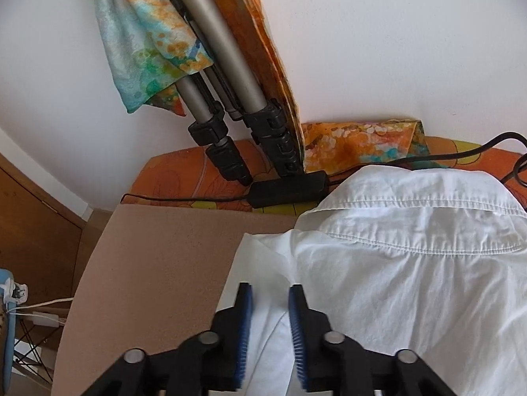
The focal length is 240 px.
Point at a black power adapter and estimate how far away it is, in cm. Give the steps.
Pixel: (288, 191)
Edges: (285, 176), (289, 204)
Size in the image = sqrt((289 - 285)^2 + (204 - 176)^2) = 28 px
Physical size ≈ 2.3 cm
Depth = focal length * physical size / size in the image = 240 * 2.3 / 28 = 19.7 cm
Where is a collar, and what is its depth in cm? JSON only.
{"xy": [418, 221], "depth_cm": 12.6}
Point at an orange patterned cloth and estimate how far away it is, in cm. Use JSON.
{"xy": [364, 142], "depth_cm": 16.8}
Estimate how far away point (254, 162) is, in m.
0.247
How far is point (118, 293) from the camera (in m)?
0.241
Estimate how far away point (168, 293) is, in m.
0.206
